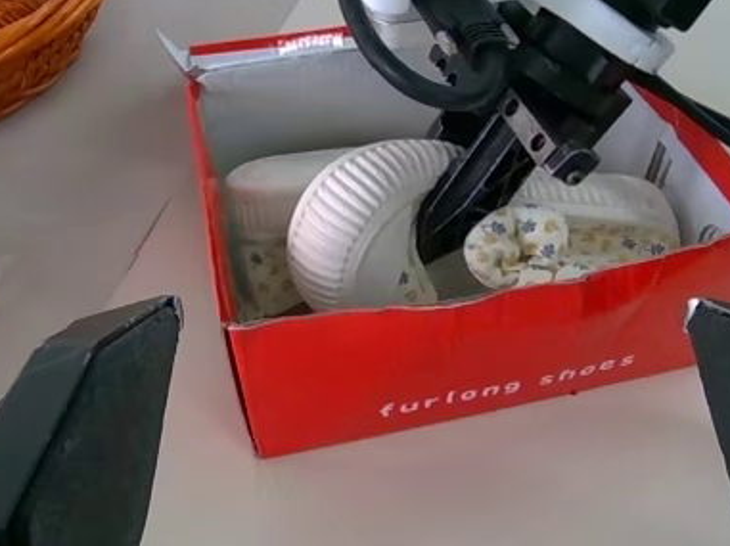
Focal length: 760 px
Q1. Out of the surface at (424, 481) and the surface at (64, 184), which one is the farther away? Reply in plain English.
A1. Between the surface at (64, 184) and the surface at (424, 481), the one that lies farther from the camera is the surface at (64, 184).

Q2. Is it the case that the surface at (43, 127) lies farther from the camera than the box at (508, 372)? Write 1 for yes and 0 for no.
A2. 1

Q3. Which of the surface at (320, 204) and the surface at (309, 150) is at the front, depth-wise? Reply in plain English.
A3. Between the surface at (320, 204) and the surface at (309, 150), the one closer to the camera is the surface at (320, 204).

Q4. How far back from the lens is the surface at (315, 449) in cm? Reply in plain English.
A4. Measured from the camera, the surface at (315, 449) is 27.9 cm away.

